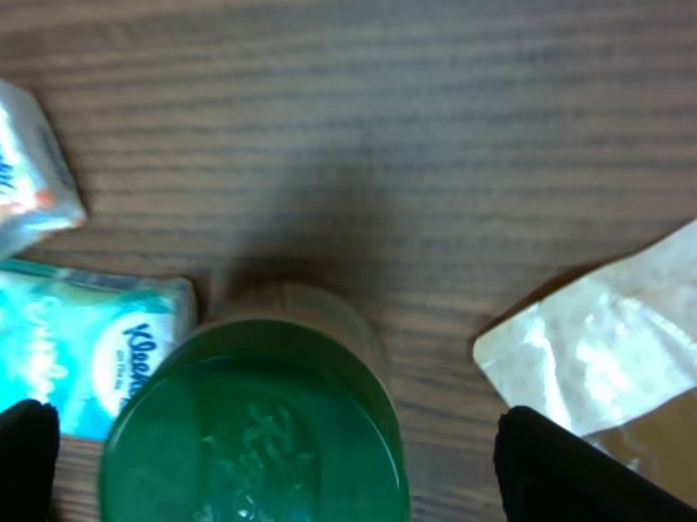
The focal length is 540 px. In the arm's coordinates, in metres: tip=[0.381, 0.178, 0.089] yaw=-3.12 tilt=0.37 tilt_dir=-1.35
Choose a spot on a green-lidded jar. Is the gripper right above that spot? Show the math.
Green-lidded jar: at (254, 449)
Where the gripper would land: (292, 403)
Offset right in the image: about -0.007 m
Offset up in the image: about -0.010 m
Image right, in the arm's axes = (cos(yaw), sin(yaw)) = (cos(-3.12), sin(-3.12)) = (-1.000, -0.022)
Image up, in the arm's axes = (-sin(yaw), cos(yaw)) = (0.022, -1.000)
Move = offset right * image right + offset up * image up = -0.007 * (-1.000, -0.022) + (-0.010) * (0.022, -1.000) = (0.007, 0.010) m
New position = tip + move = (0.381, 0.178) + (0.007, 0.010) = (0.388, 0.188) m
Distance to move = sqrt(0.007^2 + 0.010^2) = 0.012 m
Lined up (within 0.02 m)? 0.012 < 0.02, so yes
